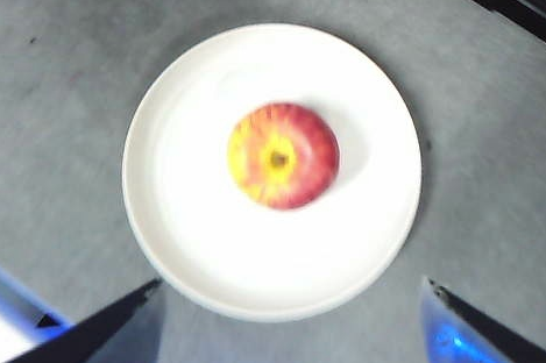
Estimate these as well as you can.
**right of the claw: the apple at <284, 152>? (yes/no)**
No.

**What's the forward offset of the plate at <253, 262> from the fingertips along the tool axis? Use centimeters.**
20 cm.

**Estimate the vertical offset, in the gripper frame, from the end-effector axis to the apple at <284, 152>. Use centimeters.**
2 cm down.

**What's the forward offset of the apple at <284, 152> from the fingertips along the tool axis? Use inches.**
7 in.

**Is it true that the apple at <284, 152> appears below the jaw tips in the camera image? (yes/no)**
No.

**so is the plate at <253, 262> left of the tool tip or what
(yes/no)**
Yes.

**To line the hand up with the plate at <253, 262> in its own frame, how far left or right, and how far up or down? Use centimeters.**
3 cm left / 10 cm down.

